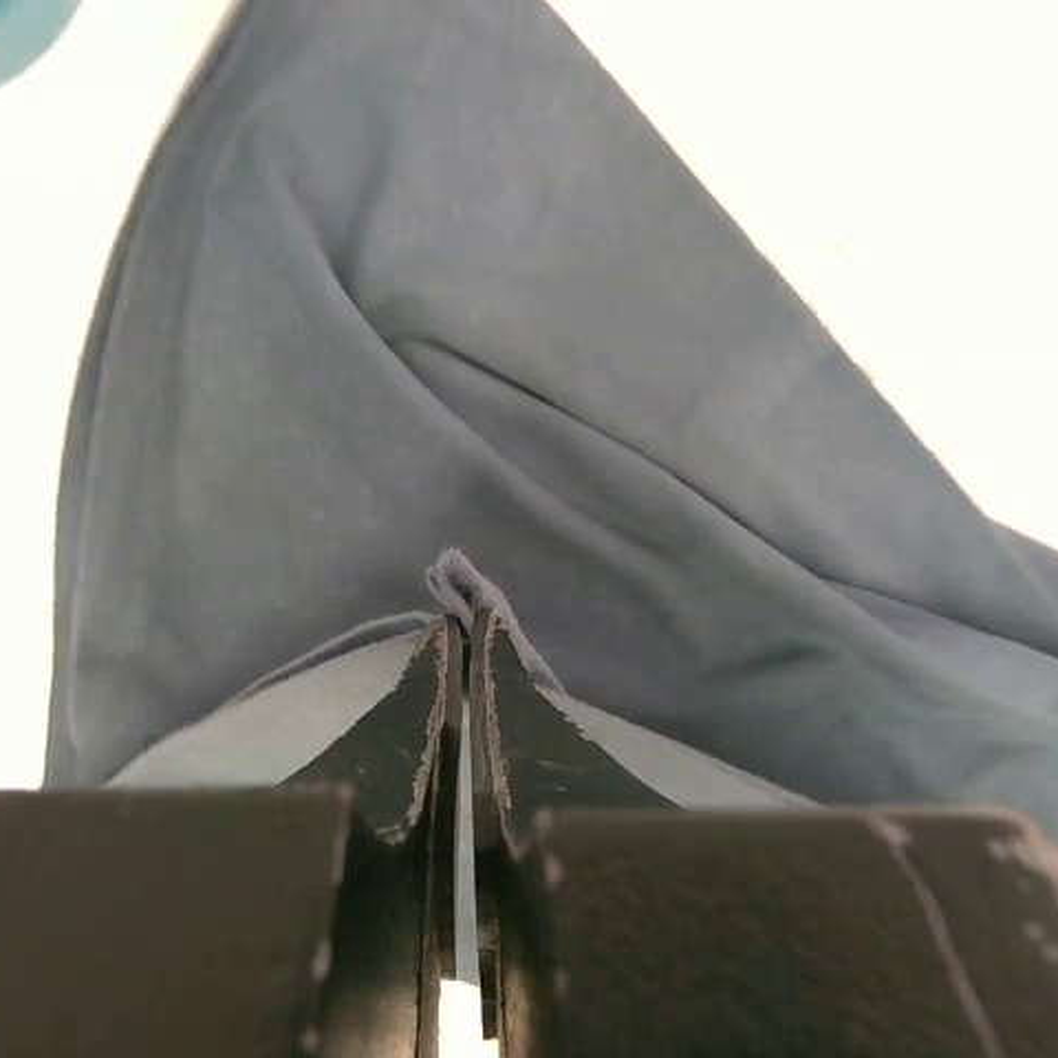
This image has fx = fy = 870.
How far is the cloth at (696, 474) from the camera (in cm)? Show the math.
Physical size ≈ 30.6 cm
Edges: (89, 350), (1039, 545)
Size in the image = √((1039 − 89)² + (545 − 350)²) = 970 px
Distance = focal length × physical size ÷ size in the image = 870 × 30.6 ÷ 970 = 27.4 cm
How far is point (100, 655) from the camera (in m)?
0.252
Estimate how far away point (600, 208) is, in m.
0.260
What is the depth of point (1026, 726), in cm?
25.7
